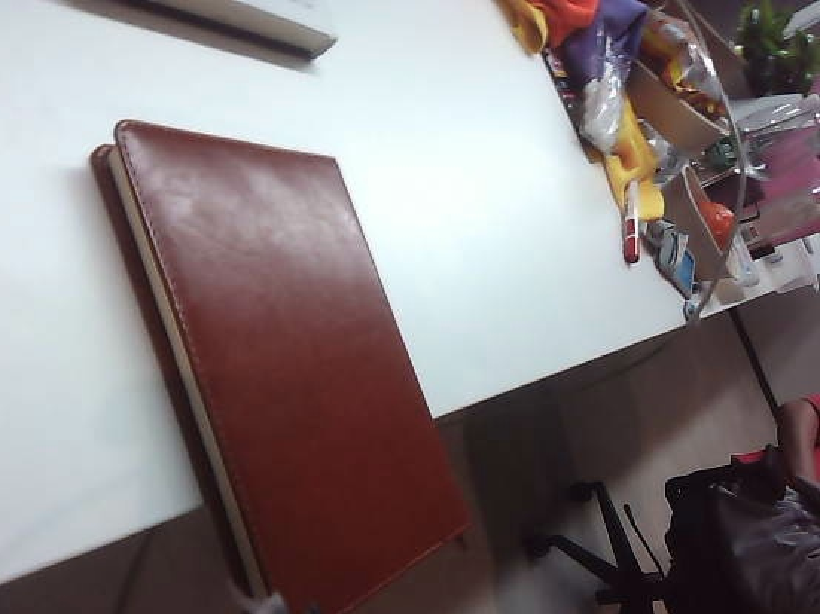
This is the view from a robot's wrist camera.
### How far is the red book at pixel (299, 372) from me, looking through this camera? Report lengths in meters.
0.298 meters

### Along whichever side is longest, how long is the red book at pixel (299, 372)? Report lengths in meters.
0.213 meters

